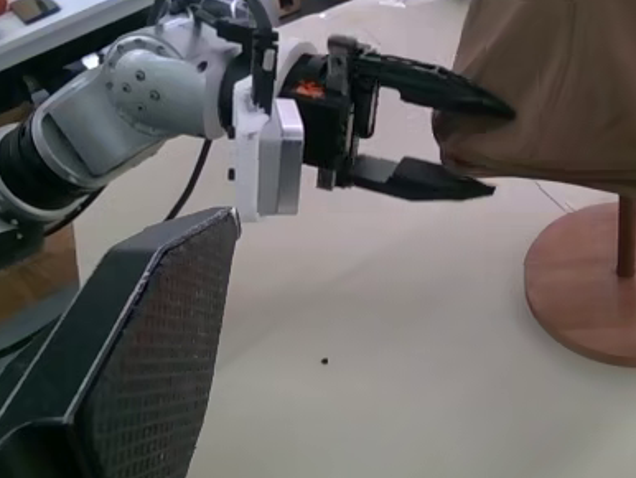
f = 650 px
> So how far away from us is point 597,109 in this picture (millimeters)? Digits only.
286
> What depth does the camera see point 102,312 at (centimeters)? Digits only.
7.0
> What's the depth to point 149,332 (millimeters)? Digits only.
73
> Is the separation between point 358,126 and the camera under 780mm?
Yes.
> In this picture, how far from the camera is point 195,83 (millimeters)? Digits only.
347
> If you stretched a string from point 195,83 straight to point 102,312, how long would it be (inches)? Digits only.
11.6
